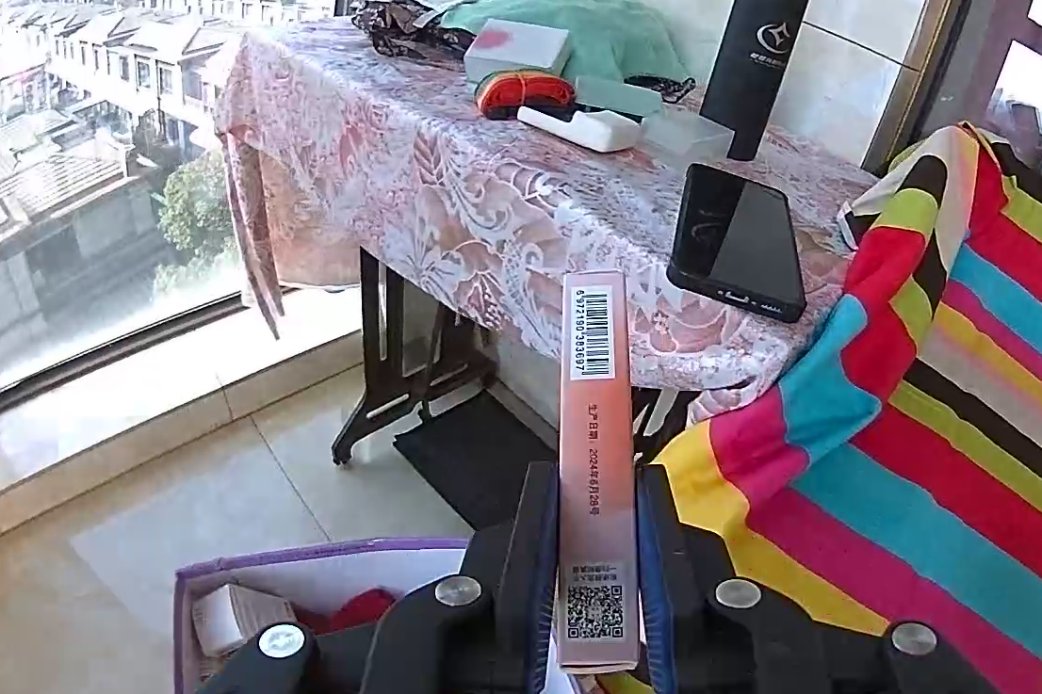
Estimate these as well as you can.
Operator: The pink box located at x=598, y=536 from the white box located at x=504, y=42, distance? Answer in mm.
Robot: Around 513 millimetres.
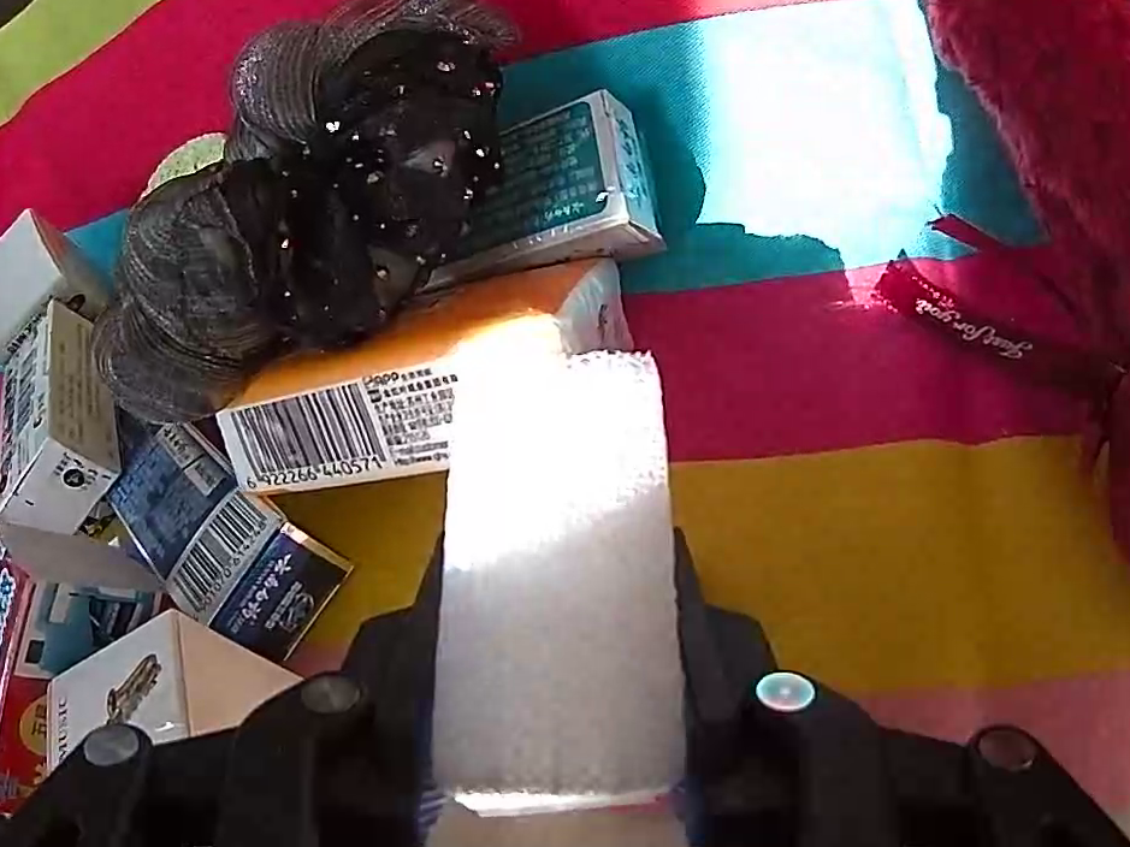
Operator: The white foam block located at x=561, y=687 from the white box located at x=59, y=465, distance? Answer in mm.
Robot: Around 167 millimetres.
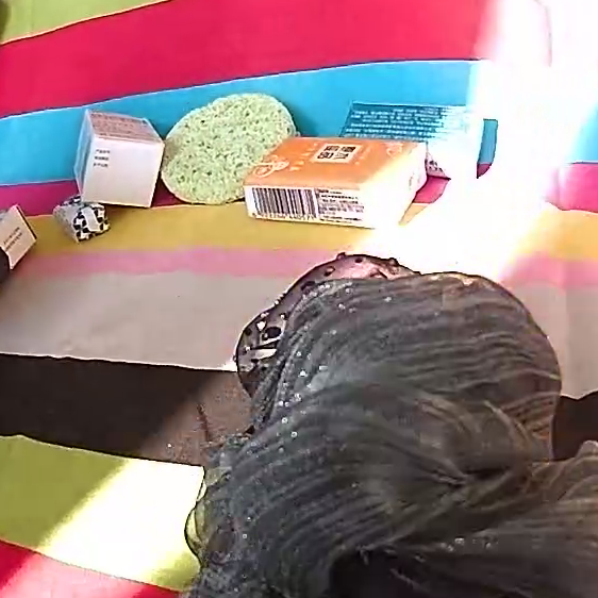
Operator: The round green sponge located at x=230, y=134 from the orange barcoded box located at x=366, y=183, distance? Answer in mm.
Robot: Around 106 millimetres.
